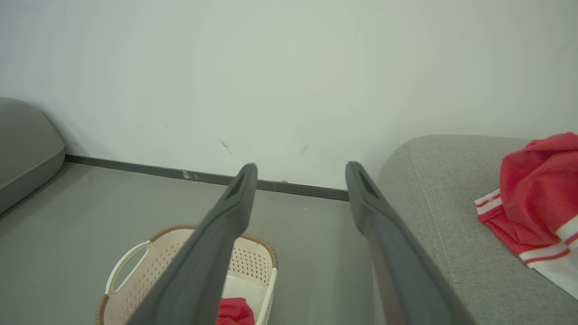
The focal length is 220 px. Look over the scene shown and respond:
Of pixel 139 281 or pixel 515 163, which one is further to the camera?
pixel 139 281

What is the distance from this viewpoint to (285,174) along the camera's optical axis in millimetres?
703

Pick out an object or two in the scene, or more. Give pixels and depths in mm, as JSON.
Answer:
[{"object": "red cloth", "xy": [234, 312], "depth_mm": 443}, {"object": "seat", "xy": [433, 189], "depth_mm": 298}, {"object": "basket", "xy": [136, 271], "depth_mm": 438}, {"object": "garment", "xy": [537, 199], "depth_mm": 184}]

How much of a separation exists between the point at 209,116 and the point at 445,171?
571mm

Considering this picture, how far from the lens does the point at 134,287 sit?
0.429 metres

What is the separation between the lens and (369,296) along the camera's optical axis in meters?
0.514

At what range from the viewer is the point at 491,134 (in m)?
0.489

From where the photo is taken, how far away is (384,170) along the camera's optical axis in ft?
1.492

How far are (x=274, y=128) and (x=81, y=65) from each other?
58.9 cm

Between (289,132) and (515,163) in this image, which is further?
(289,132)

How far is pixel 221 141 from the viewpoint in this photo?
2.216 ft

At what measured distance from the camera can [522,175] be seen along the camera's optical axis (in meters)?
0.198

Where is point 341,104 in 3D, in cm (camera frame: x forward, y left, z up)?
(52.7, -12.2, 17.6)

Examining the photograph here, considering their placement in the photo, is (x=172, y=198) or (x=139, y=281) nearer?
(x=139, y=281)

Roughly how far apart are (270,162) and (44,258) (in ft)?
2.391

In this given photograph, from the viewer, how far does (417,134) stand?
0.530 meters

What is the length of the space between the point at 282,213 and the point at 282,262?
0.570 ft

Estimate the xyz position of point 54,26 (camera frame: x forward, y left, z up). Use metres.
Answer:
(0.552, 0.629, 0.406)
